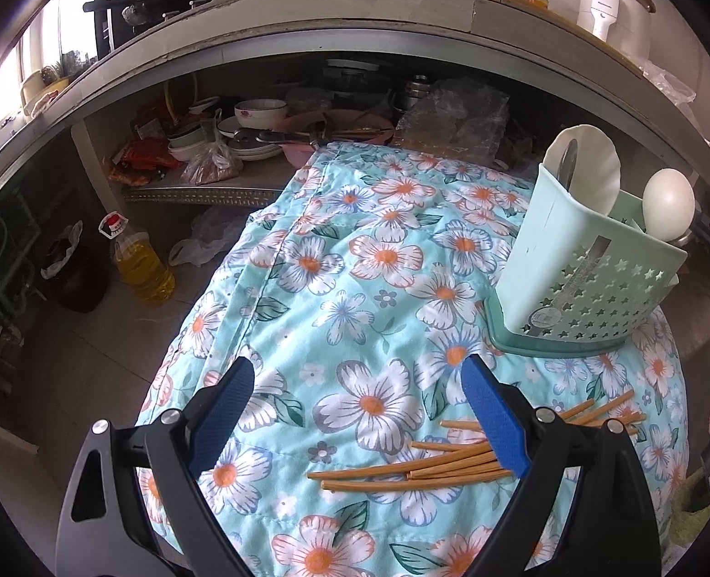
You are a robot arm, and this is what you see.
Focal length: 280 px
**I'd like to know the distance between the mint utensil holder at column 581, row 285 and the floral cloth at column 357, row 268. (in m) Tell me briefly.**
Around 0.183 m.

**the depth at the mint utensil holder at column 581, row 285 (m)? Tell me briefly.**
It's about 0.136 m away.

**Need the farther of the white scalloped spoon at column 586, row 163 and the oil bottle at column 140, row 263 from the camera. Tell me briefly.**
The oil bottle is farther.

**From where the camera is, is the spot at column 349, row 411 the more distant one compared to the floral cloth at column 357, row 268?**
No

